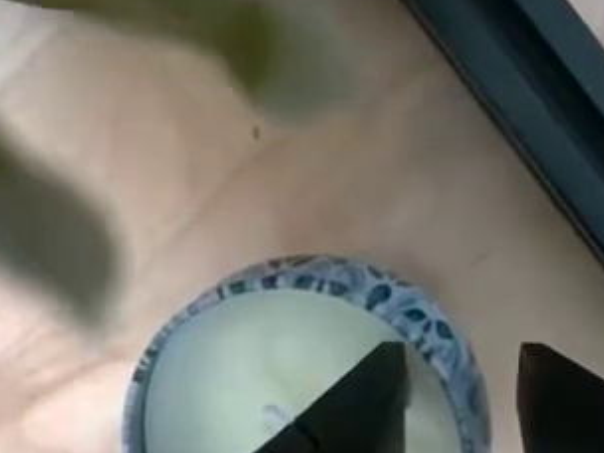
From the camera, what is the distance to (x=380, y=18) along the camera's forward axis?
0.415ft

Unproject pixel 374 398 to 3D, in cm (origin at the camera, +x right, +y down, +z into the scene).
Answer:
(0.9, 2.2, 8.1)

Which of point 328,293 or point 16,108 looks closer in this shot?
point 328,293

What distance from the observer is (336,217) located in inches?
5.10

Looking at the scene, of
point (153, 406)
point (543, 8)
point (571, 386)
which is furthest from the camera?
point (153, 406)

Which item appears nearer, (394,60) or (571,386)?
(571,386)

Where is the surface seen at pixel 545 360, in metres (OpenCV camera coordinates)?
(0.037, 0.020, 0.092)

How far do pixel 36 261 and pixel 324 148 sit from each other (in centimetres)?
7.1

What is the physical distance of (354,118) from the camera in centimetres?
12.8

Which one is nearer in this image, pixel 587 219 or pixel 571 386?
pixel 571 386

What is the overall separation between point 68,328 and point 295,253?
0.06 meters

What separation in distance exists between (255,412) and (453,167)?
0.196 feet

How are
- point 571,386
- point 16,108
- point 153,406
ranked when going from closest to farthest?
1. point 571,386
2. point 153,406
3. point 16,108

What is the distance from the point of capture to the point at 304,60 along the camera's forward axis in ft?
0.43

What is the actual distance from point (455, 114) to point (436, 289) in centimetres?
3.4

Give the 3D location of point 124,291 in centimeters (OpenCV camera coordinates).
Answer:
(-3.8, 1.4, 14.6)

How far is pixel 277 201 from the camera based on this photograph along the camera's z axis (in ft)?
0.44

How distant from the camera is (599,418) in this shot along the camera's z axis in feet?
0.23

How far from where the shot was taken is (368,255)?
12.8cm

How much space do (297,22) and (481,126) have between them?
0.04 m

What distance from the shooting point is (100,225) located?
0.15m

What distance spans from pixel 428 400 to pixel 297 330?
0.087 ft

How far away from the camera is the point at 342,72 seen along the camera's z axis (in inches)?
5.07
